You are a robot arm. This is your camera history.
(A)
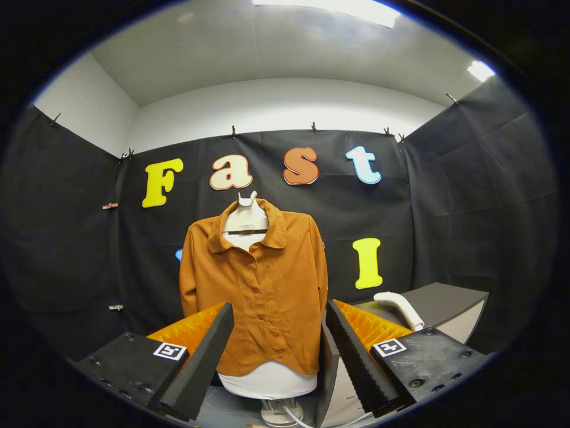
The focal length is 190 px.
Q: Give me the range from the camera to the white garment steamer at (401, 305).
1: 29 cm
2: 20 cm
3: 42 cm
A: 3: 42 cm
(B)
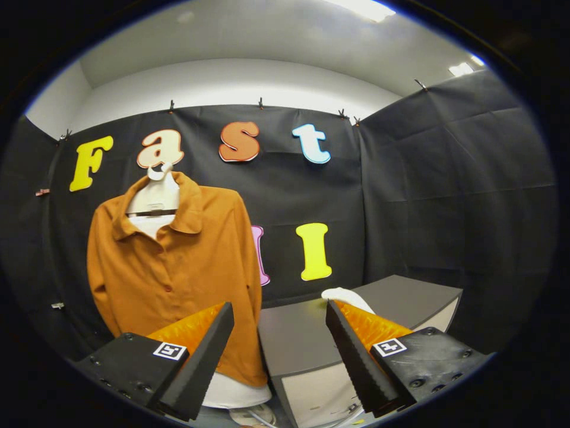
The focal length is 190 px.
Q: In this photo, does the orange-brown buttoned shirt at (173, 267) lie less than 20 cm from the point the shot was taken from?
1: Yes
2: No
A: 2: No
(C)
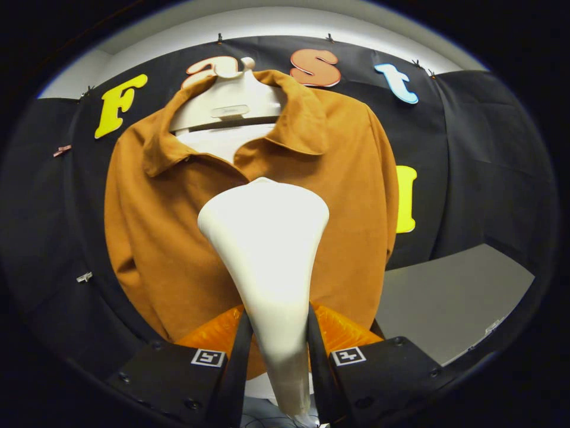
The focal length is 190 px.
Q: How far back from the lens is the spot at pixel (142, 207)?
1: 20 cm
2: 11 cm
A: 1: 20 cm
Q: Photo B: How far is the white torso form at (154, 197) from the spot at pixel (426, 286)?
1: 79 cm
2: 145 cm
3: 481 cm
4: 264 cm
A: 1: 79 cm
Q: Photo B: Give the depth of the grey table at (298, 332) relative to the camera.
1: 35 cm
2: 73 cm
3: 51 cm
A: 1: 35 cm
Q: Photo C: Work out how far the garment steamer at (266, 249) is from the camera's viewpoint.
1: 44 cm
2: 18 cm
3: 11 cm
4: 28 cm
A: 3: 11 cm
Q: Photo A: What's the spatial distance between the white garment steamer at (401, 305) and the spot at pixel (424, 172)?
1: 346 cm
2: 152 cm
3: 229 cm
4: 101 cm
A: 4: 101 cm
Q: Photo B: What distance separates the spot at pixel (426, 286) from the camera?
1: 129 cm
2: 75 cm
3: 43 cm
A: 3: 43 cm
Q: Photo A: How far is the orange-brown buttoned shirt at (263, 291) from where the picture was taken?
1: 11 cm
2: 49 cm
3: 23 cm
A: 2: 49 cm
